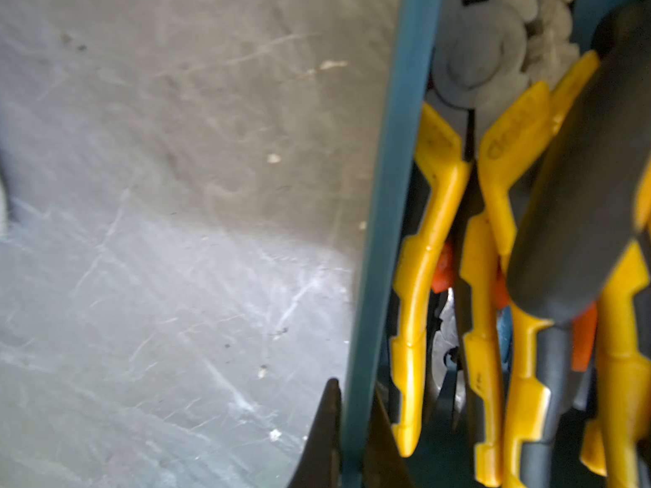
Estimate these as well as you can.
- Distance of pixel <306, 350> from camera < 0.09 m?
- No.
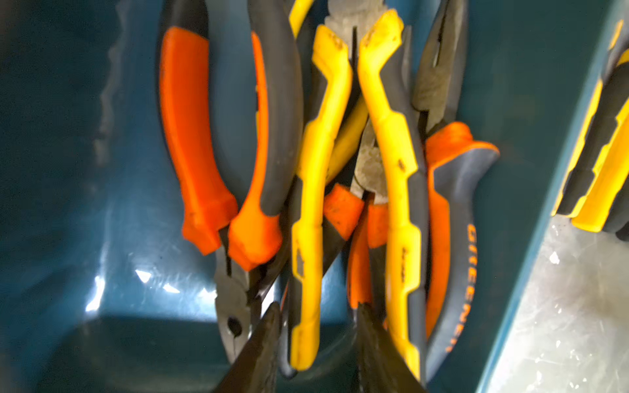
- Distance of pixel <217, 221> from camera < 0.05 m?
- No.
